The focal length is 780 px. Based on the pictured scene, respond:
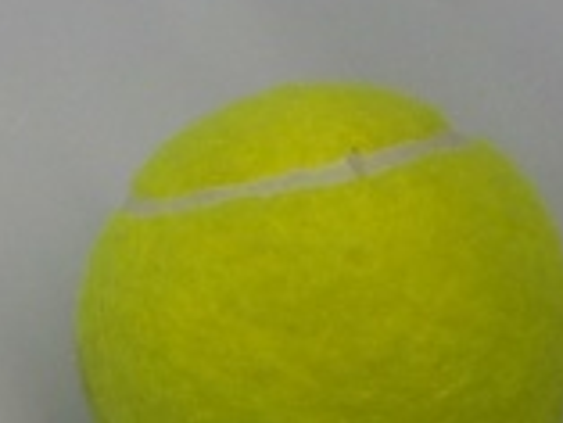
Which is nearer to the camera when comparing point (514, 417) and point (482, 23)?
point (514, 417)

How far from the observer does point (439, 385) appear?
0.257ft

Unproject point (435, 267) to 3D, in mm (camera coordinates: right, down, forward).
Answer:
(16, 6, 80)

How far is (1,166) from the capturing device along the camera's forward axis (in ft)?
0.523

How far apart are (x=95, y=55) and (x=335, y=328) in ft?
0.373

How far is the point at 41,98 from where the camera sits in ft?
0.546

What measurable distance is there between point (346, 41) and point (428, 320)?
0.346ft

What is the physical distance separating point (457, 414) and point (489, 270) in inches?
0.60

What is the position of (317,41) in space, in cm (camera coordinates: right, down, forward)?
(0.8, -3.7, 17.2)

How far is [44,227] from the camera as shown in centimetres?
15.3

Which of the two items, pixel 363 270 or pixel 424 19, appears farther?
pixel 424 19

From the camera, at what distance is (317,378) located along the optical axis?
77 millimetres

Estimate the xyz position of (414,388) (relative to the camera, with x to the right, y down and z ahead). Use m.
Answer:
(0.013, 0.018, 0.078)

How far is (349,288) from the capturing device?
79 millimetres

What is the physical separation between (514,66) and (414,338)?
0.108 meters

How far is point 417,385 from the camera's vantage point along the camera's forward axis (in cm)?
7.8

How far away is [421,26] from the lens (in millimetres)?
174

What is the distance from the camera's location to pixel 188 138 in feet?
0.323

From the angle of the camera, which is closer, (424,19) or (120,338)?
(120,338)

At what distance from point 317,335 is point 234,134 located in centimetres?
2.8

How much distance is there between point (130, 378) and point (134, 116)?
87 mm
